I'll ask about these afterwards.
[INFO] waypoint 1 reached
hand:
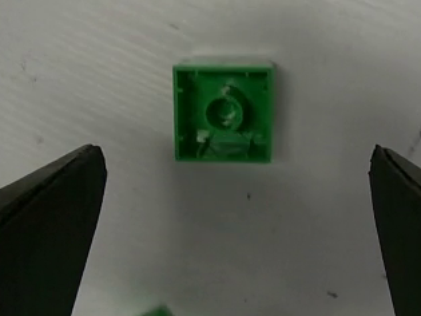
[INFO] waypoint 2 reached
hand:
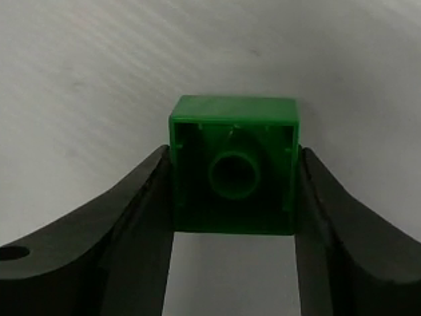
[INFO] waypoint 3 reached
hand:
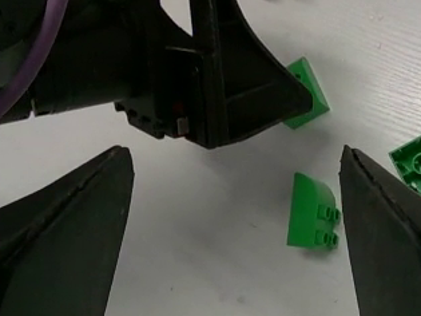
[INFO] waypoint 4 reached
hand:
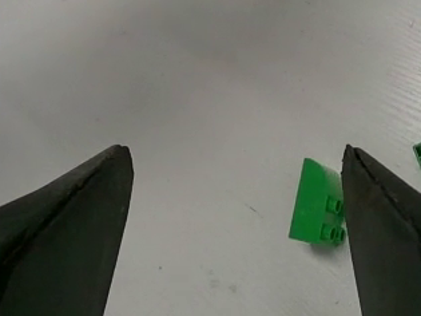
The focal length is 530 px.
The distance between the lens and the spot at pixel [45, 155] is 48 centimeters.
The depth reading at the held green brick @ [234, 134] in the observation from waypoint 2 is 14 centimeters.
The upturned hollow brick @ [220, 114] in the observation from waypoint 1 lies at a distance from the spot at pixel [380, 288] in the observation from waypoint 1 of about 10 centimeters.
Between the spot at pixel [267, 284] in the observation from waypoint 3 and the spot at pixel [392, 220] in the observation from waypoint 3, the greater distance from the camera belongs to the spot at pixel [267, 284] in the observation from waypoint 3.
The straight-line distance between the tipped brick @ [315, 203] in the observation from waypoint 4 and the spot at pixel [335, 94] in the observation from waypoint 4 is 8 centimeters.
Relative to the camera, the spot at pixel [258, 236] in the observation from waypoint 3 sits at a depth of 39 centimeters.
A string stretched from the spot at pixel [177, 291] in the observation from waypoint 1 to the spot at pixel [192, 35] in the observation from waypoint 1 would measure 10 centimeters.
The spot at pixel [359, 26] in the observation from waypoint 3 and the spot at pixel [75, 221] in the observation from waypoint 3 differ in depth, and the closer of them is the spot at pixel [75, 221] in the observation from waypoint 3.
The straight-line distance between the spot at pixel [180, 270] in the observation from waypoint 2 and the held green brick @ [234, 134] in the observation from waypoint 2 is 7 centimeters.
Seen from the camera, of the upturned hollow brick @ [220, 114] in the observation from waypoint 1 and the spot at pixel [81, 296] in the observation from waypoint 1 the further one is the spot at pixel [81, 296] in the observation from waypoint 1.
